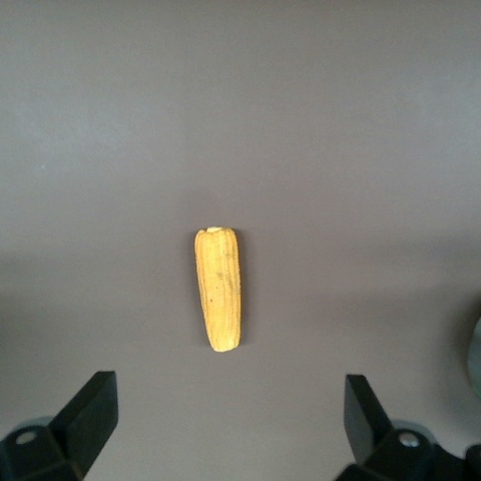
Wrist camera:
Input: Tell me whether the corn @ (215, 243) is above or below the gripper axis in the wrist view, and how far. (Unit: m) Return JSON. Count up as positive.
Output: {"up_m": 0.025}
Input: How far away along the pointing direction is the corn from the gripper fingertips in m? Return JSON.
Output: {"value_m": 0.292}
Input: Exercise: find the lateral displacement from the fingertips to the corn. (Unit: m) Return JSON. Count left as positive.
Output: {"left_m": 0.038}
